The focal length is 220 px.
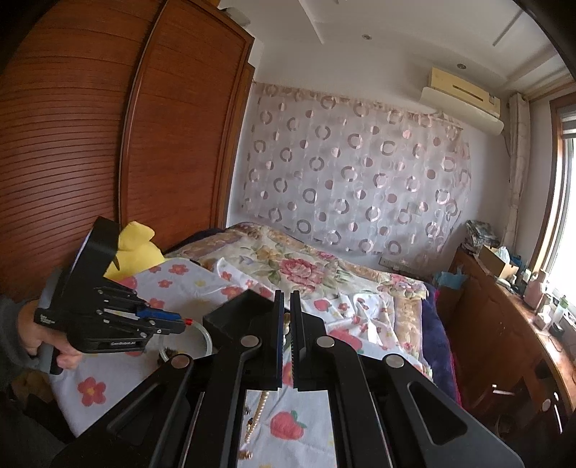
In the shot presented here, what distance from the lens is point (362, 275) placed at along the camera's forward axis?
4.318 ft

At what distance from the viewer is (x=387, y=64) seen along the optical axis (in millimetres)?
1472

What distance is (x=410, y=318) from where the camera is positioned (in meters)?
0.940

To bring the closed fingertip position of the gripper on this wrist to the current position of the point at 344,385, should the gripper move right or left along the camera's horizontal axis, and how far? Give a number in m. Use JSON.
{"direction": "right", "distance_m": 0.017}

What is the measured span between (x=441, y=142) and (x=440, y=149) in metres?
0.070

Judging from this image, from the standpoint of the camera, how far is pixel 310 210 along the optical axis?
2.192 m

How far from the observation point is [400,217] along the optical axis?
6.170 feet

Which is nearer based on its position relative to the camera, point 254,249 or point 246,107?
point 254,249

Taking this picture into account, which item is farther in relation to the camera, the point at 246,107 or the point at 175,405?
the point at 246,107

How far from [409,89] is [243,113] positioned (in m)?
1.742

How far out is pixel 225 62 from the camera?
37.55 inches

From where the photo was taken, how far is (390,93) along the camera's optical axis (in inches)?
62.05

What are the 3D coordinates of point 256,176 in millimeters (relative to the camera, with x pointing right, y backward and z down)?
(-328, -2294, -708)

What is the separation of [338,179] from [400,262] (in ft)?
3.315

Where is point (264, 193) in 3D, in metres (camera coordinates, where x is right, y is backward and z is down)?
(-0.241, -2.316, -0.523)

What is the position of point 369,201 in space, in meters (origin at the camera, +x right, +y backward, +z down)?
(0.771, -1.958, -0.383)

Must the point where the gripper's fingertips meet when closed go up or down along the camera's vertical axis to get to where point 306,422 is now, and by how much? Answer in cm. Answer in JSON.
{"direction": "down", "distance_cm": 21.9}

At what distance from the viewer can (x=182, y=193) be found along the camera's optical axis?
3.696 feet

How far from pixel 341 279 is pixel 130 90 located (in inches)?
56.60

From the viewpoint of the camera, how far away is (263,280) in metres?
1.063

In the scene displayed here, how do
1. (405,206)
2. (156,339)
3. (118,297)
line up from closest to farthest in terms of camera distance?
(118,297) → (156,339) → (405,206)

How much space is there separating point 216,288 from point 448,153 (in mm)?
2148

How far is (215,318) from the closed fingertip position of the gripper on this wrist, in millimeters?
275

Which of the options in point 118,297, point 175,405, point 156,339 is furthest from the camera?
point 156,339

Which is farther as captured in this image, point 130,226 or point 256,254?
point 256,254

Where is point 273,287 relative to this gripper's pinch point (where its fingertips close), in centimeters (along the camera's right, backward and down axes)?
(-6.7, -90.0, 17.3)

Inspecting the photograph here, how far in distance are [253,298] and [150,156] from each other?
0.860 m
